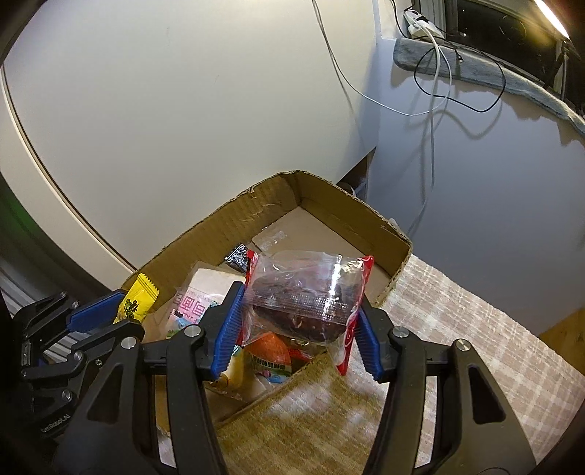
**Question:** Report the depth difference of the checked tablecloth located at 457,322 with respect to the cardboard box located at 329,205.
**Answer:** -0.080 m

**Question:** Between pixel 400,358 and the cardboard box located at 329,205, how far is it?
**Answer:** 0.201 m

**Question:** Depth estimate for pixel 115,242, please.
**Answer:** 0.196 m

